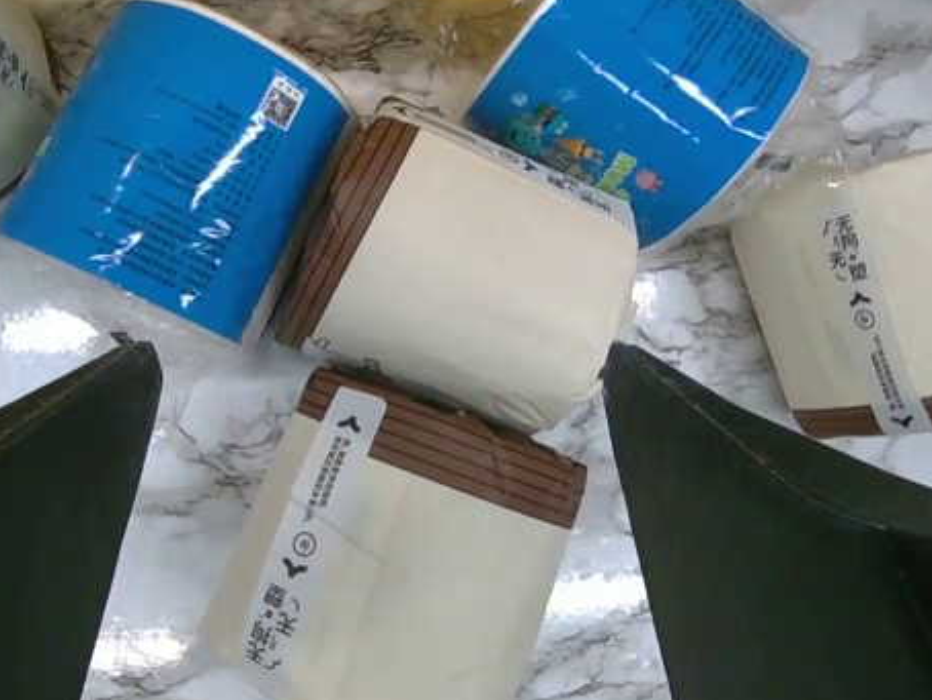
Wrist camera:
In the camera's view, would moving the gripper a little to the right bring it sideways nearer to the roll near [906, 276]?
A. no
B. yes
B. yes
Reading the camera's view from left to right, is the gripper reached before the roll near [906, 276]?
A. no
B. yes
B. yes
